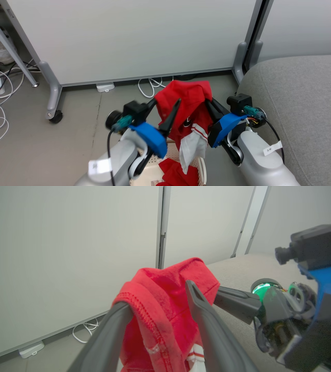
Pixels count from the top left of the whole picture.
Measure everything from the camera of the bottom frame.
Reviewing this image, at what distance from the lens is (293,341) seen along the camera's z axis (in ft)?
0.29

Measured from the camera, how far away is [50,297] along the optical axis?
0.52 meters

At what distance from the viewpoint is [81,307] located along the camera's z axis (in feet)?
2.07

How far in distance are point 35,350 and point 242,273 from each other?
107.3 centimetres

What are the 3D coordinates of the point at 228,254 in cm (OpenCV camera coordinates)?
(70.9, -23.8, 141.1)

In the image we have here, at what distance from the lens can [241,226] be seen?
1.31 metres

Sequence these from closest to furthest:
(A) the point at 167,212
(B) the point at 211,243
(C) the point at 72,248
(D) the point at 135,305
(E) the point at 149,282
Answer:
(D) the point at 135,305
(E) the point at 149,282
(C) the point at 72,248
(A) the point at 167,212
(B) the point at 211,243

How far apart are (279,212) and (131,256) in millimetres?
1309

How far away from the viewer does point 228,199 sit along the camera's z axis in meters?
0.98

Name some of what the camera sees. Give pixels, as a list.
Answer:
- cloth [160,310]

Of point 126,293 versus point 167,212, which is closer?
point 126,293

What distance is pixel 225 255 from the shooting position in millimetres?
1370

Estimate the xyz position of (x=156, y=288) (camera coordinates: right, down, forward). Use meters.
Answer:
(-0.008, 0.012, 0.110)

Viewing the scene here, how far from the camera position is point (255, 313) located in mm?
123

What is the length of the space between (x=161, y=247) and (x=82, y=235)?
43.1 cm

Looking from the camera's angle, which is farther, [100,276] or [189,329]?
[100,276]

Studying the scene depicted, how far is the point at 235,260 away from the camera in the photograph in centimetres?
82.3

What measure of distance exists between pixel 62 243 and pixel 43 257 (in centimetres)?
8.7
